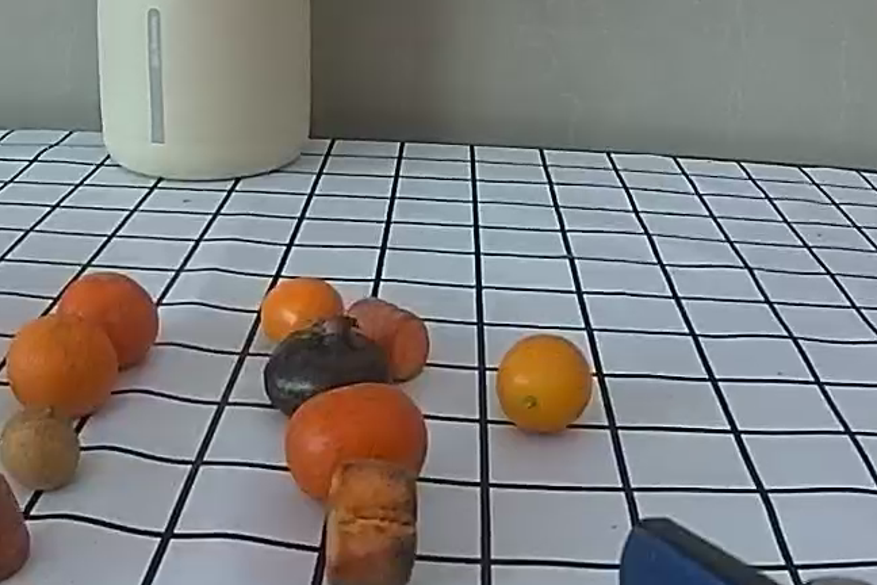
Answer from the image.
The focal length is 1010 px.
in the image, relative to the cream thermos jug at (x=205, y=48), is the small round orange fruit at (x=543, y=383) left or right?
right
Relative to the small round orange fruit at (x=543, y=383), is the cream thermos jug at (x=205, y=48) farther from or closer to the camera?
farther
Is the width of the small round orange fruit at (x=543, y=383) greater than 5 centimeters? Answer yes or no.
No.
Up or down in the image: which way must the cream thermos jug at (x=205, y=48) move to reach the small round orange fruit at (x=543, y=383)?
down
